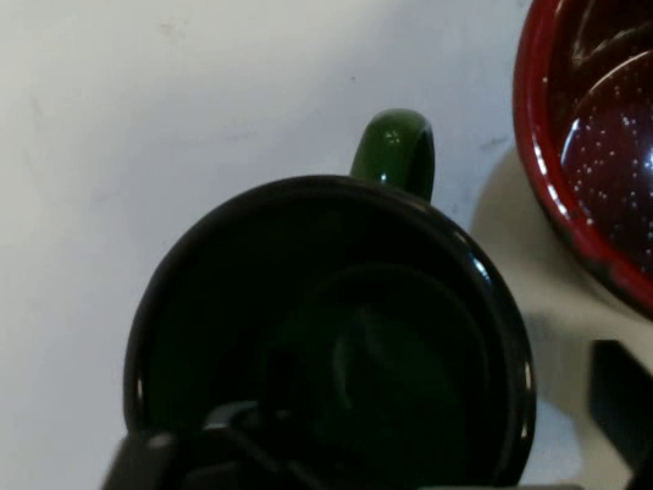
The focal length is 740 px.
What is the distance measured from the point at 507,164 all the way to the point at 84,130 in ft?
0.509

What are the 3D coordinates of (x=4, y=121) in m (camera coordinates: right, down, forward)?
(-0.127, -0.049, 0.289)

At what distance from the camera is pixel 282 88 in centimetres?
25.9

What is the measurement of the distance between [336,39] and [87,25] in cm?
10.3

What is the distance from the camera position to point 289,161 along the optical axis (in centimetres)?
25.7

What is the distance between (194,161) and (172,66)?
0.039 m

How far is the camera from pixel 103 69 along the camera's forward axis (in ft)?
0.925

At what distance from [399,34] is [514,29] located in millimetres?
37

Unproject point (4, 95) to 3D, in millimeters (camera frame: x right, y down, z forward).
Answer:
(-128, -59, 292)

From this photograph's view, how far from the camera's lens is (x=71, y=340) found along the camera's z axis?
269 millimetres

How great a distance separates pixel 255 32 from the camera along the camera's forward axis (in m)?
0.267

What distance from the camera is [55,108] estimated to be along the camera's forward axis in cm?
28.4

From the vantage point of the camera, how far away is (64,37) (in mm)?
290

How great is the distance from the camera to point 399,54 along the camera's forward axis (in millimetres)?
250

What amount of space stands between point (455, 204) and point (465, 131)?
2.4 centimetres

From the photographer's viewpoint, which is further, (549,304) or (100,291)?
(100,291)

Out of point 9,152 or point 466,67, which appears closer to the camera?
point 466,67

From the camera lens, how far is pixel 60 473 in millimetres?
269

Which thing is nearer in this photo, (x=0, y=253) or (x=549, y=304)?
(x=549, y=304)

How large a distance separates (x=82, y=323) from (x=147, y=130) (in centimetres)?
7.5

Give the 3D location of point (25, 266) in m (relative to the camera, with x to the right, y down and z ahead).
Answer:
(-0.114, 0.008, 0.277)
